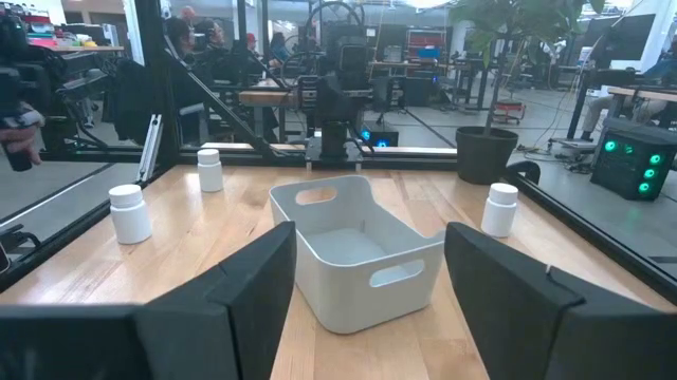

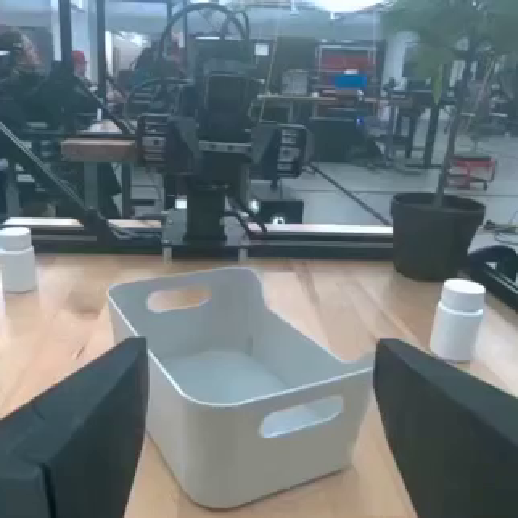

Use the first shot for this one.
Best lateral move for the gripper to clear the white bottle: right.
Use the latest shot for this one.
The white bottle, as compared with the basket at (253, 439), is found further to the right in the image.
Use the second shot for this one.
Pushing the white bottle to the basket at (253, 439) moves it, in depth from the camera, closer
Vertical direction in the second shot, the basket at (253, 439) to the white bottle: up.
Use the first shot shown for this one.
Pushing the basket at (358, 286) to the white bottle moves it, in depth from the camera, farther
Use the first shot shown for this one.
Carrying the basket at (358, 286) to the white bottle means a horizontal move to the left in the frame.
